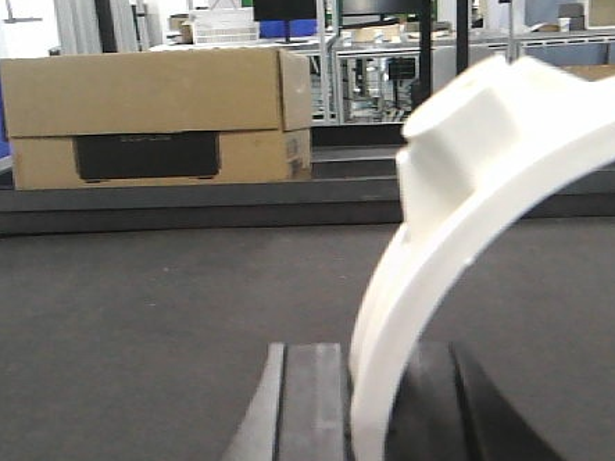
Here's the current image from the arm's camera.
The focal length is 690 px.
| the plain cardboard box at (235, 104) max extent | 19.2 inches. |
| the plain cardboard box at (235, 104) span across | 8.3 inches. |
